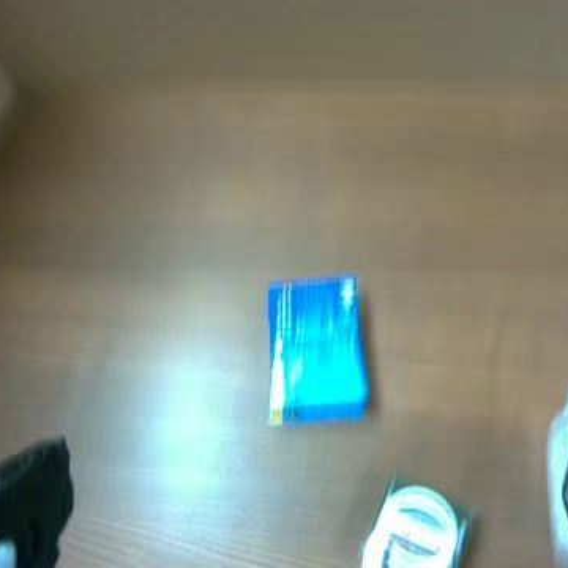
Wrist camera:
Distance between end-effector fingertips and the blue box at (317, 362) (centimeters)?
About 34.1 centimeters.
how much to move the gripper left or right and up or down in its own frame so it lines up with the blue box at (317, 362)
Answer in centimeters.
Left: 0.2 centimeters, down: 17.7 centimeters.
